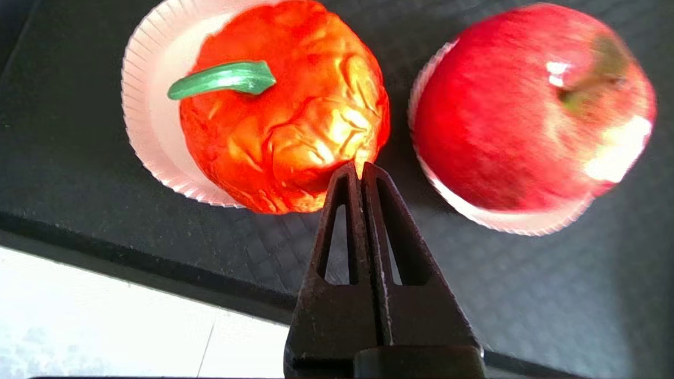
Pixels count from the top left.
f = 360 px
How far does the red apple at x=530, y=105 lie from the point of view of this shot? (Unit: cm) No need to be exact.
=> approximately 12 cm
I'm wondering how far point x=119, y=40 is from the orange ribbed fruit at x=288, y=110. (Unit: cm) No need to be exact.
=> approximately 12 cm
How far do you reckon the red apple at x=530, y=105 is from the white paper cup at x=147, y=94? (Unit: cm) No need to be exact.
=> approximately 16 cm
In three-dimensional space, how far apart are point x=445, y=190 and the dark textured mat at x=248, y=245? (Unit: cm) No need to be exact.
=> approximately 10 cm
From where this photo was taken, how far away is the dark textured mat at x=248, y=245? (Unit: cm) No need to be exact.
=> approximately 17 cm
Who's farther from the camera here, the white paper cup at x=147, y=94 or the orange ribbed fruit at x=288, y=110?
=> the white paper cup
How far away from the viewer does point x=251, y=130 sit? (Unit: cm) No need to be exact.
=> approximately 12 cm
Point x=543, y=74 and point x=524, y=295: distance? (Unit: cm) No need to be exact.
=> approximately 12 cm
